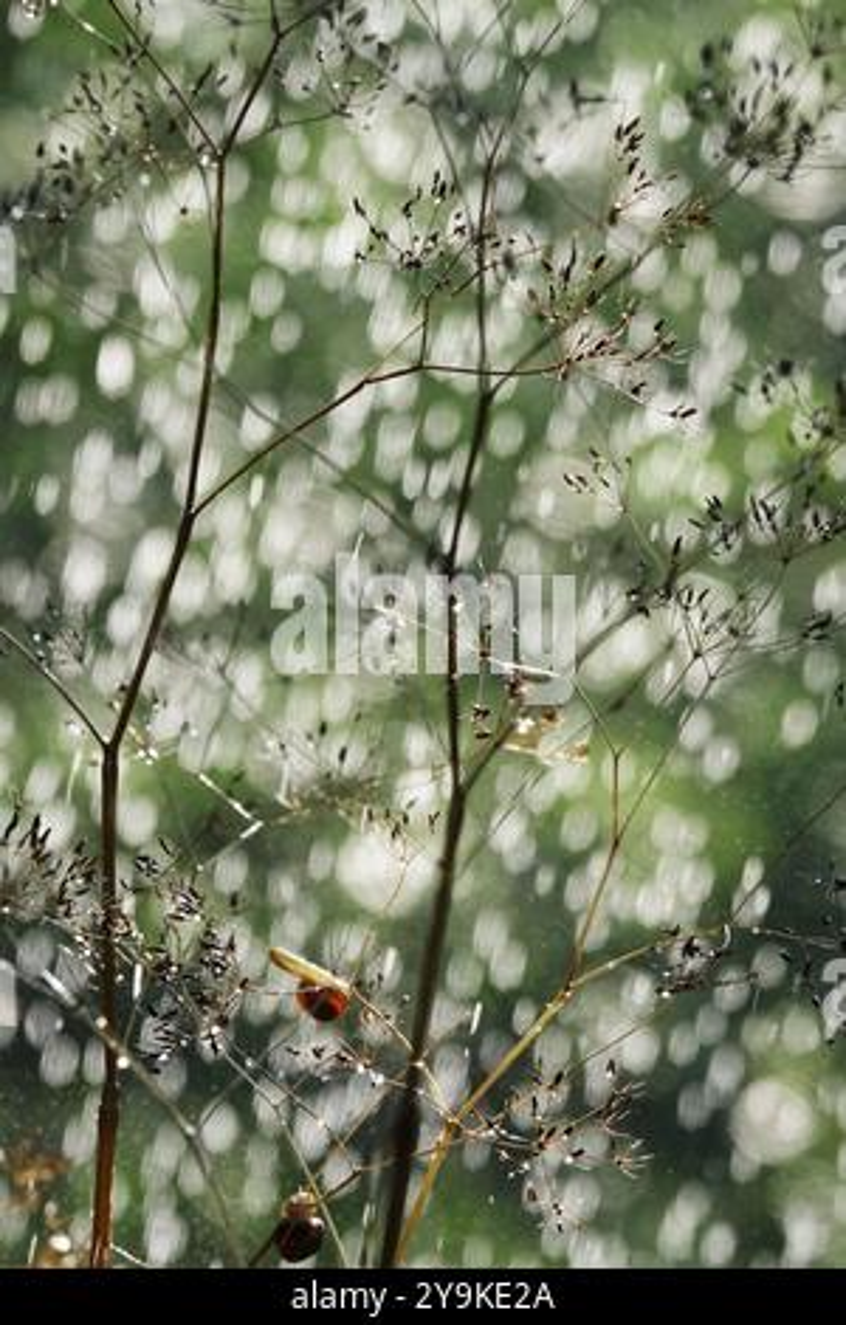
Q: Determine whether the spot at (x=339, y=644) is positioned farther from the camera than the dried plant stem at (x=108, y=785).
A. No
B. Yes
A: B
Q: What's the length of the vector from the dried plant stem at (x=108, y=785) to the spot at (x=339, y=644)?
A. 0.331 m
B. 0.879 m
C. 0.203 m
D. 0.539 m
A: A
